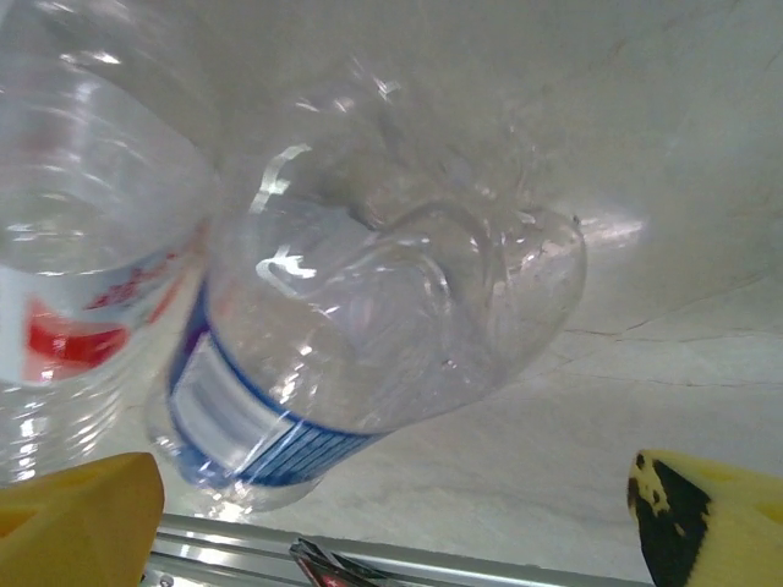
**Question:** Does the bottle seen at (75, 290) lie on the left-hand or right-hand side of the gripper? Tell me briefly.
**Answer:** I'd say left.

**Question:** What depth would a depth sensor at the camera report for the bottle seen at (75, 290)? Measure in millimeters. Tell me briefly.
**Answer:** Maybe 97 mm.

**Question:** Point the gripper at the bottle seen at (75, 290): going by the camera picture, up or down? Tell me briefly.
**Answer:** Up.

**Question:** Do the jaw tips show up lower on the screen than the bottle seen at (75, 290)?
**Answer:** Yes.

